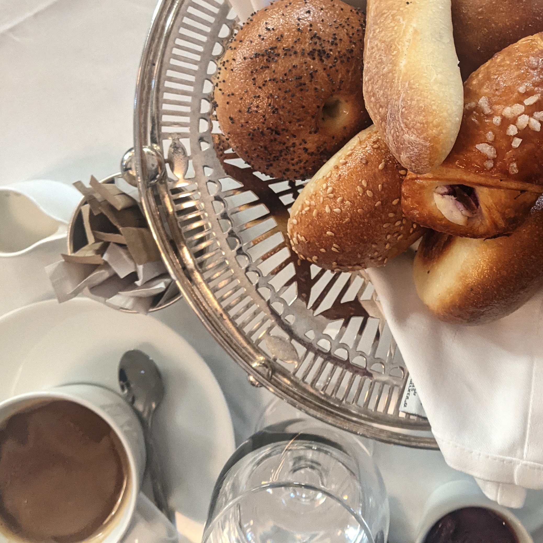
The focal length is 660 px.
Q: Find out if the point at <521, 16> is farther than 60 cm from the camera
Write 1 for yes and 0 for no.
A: 0
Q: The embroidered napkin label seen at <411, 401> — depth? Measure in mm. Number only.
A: 400
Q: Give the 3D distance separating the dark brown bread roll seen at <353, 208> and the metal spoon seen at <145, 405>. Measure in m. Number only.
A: 0.207
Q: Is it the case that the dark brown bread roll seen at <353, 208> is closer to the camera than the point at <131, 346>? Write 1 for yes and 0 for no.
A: 1
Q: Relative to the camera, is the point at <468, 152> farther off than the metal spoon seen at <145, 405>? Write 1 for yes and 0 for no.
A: 0
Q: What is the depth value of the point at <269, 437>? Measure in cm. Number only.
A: 44.2
